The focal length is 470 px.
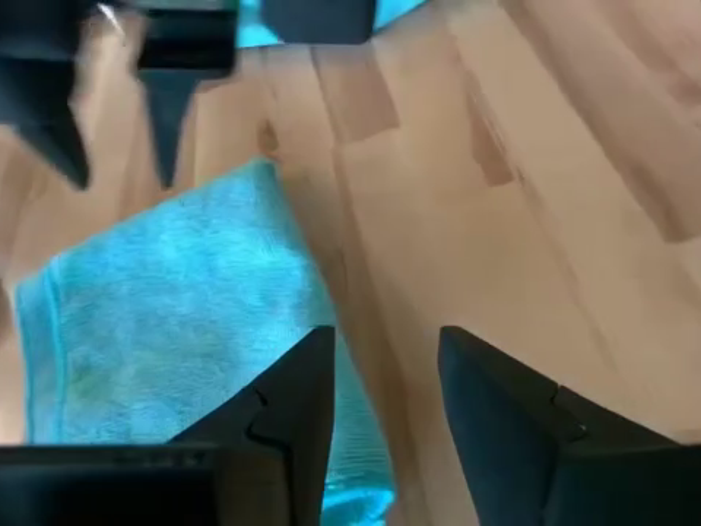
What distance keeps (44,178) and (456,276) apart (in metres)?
0.30

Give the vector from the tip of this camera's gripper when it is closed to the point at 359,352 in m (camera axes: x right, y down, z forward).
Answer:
(-0.006, 0.019, 0.096)

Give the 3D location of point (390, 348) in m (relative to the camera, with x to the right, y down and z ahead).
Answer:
(0.017, 0.037, 0.203)

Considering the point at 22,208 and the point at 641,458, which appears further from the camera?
the point at 22,208

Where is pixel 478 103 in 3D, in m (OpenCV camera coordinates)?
(0.073, -0.091, 0.270)

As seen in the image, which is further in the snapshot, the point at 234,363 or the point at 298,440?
the point at 234,363

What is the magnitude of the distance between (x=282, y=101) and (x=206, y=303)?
160mm

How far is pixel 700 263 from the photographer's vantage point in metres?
0.19

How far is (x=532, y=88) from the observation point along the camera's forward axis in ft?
0.87

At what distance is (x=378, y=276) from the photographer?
0.733 ft

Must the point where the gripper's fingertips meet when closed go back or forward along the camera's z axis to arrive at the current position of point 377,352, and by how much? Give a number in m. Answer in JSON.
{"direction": "forward", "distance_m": 0.093}

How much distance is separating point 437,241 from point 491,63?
0.13 m

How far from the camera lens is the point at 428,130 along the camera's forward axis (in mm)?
267

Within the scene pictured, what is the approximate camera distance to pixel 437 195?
0.24 meters

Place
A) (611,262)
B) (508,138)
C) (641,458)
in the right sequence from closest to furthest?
(641,458)
(611,262)
(508,138)

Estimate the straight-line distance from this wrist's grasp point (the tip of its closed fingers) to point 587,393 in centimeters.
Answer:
10.4

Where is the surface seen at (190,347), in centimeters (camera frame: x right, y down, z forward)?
(-7.2, 3.8, 21.2)

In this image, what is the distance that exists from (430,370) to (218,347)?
9.3 cm

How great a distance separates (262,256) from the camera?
224mm

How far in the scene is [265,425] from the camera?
0.06 m

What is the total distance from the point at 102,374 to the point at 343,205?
14.2 cm

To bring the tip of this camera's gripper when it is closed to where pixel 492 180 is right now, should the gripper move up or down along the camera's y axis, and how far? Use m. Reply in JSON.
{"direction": "up", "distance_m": 0.061}

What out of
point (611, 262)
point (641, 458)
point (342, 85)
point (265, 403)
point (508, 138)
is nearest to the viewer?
point (641, 458)

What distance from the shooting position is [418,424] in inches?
7.18

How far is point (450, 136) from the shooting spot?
26.1 centimetres

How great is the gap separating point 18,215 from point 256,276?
21.6 centimetres
